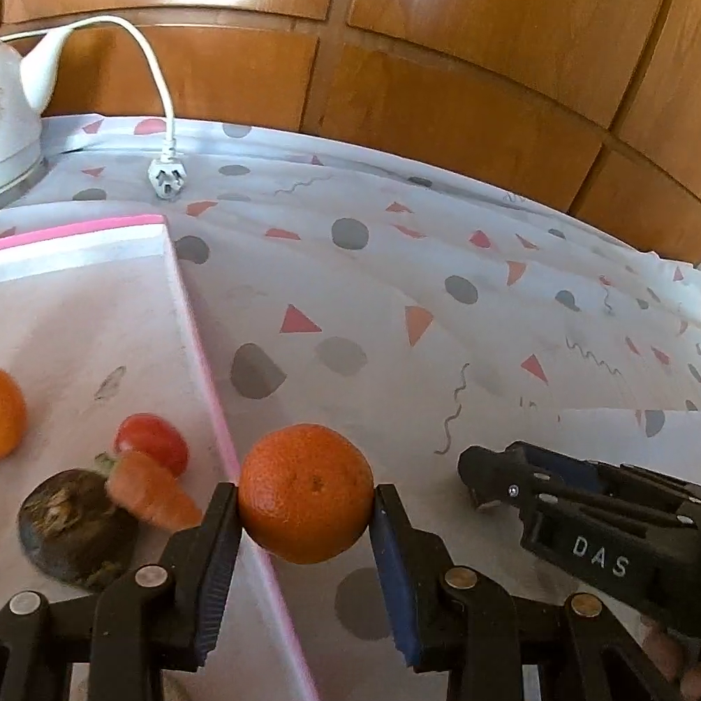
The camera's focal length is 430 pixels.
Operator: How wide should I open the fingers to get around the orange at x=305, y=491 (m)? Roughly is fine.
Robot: around 0.04 m
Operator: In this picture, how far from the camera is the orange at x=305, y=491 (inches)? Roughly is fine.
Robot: around 4 in
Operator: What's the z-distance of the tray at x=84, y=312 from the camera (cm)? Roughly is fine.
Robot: around 22 cm
